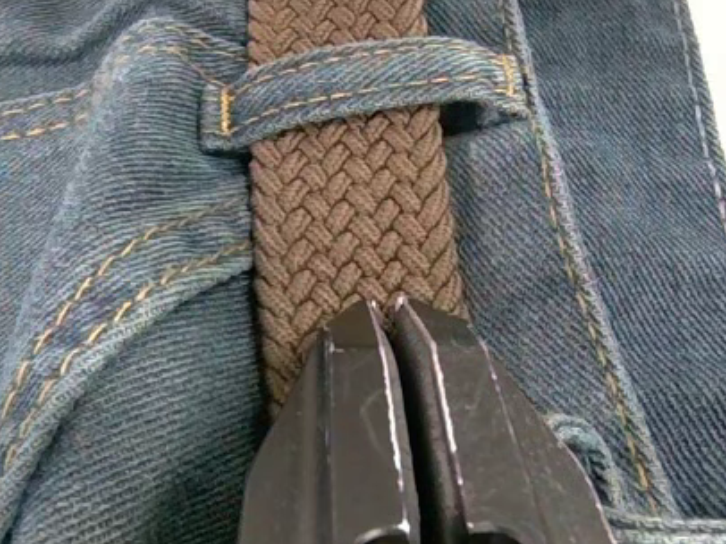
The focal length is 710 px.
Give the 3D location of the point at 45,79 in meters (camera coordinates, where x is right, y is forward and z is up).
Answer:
(-0.054, 0.117, 0.033)

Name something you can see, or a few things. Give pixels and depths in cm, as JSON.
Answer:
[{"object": "braided belt", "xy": [349, 194], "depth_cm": 9.9}]

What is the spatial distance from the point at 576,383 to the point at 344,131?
0.048m

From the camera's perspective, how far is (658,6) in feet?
0.420

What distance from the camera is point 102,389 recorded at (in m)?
0.082

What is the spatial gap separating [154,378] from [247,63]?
0.174 feet

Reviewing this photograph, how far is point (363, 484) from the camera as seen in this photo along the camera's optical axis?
0.198 ft

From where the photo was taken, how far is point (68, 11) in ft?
0.416

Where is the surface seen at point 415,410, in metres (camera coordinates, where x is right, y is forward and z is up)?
(0.005, 0.070, -0.014)

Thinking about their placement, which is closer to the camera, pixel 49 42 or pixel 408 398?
pixel 408 398

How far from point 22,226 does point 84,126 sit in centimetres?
2.0

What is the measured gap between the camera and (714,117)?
0.117m

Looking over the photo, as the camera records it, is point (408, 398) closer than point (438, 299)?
Yes

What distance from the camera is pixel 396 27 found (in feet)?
0.353

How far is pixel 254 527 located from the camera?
0.059 metres

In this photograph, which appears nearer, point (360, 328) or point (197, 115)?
point (360, 328)

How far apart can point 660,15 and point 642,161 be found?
0.105ft

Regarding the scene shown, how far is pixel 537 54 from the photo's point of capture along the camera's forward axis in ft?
0.395
